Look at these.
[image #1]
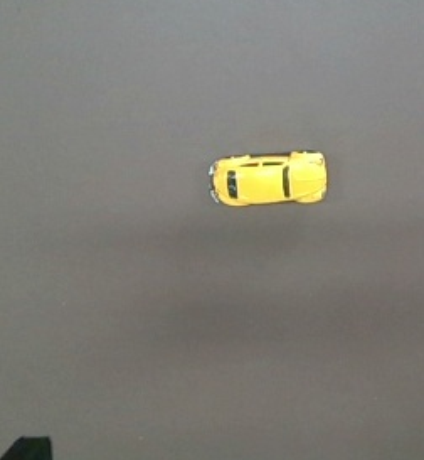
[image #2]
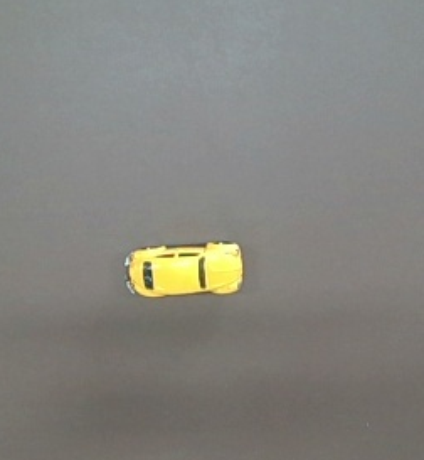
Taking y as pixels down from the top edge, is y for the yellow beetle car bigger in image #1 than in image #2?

No.

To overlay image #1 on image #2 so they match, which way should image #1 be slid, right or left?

Left.

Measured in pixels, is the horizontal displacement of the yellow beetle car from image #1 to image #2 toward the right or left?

Left.

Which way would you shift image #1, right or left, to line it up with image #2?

Left.

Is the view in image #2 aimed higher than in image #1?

Yes.

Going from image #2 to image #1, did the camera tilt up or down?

Down.

